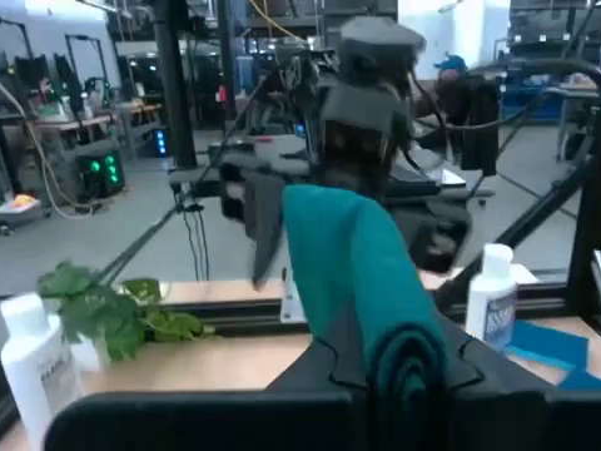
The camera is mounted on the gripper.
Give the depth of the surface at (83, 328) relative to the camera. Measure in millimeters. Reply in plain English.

In camera coordinates, the surface at (83, 328) has a depth of 471 millimeters.

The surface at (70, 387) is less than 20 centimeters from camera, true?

No

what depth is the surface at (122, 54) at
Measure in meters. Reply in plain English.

The estimated depth of the surface at (122, 54) from the camera is 4.737 meters.

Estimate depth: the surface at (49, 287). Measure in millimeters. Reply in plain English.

From the lens, the surface at (49, 287) is about 506 millimeters away.

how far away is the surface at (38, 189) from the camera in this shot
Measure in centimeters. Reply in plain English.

The surface at (38, 189) is at a depth of 431.4 centimeters.

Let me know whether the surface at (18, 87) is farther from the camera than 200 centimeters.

Yes

